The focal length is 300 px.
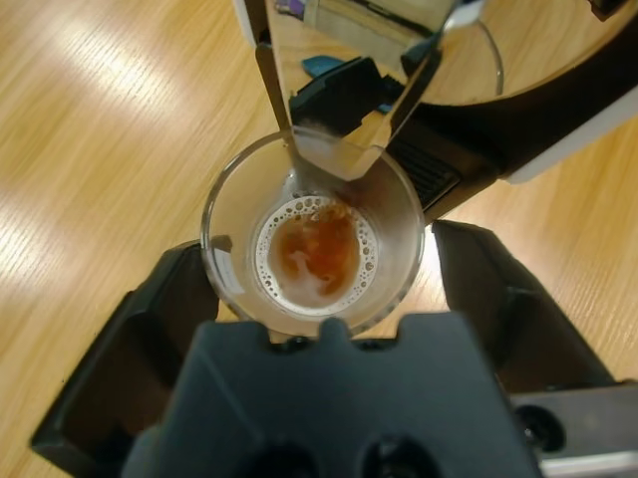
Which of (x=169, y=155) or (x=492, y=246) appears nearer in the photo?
(x=492, y=246)

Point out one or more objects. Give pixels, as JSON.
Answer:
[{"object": "glass", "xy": [311, 244]}]

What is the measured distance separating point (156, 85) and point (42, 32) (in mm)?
115

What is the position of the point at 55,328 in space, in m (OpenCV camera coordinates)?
(-0.177, 0.046, 0.191)

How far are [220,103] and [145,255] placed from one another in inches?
4.84

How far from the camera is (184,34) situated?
0.23 metres

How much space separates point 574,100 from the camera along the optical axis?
6.0 cm

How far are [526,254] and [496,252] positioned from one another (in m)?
0.15

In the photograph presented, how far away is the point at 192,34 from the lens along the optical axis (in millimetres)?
227

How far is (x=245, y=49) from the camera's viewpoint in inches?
8.92

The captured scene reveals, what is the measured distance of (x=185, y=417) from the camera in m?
0.04

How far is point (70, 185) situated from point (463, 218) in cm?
27.8

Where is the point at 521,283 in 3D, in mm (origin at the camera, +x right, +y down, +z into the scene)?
(51, 7, 77)

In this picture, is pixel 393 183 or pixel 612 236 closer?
pixel 393 183

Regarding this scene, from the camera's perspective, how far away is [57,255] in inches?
7.80

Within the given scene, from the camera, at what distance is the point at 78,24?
226 millimetres

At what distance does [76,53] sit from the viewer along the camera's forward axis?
0.728 feet

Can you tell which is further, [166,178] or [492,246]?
[166,178]
